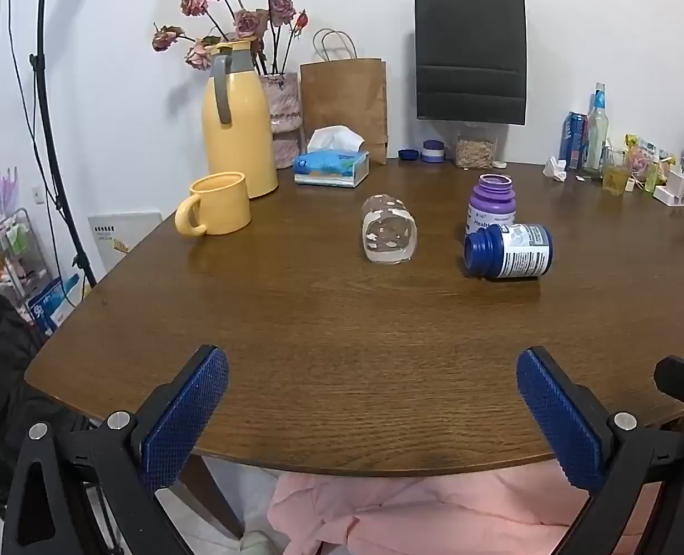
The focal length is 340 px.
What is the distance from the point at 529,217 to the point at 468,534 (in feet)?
1.615

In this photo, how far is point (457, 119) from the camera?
0.661m

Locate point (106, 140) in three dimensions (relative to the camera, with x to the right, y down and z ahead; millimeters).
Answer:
(-837, -449, 912)

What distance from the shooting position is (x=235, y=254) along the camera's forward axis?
46.2 centimetres

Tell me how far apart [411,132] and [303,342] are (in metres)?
0.692

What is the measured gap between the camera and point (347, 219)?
53.5cm

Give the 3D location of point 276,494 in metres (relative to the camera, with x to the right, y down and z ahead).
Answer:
(-0.082, 0.258, 0.340)

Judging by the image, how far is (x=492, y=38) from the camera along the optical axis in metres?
0.540

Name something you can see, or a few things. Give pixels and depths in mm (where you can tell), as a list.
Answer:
- clear glass cup (389, 236)
- brown wooden table (374, 340): 313 mm

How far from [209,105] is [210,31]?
0.402 m

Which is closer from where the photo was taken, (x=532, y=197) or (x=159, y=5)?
(x=532, y=197)

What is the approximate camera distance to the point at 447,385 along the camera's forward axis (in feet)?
0.853

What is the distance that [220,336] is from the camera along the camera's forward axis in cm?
32.6

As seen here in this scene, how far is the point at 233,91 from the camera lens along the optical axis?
520 millimetres

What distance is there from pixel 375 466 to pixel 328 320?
6.29 inches

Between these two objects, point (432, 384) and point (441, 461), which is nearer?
point (441, 461)

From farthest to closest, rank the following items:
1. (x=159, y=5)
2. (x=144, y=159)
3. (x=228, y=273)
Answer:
(x=144, y=159) → (x=159, y=5) → (x=228, y=273)

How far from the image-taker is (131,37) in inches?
28.00
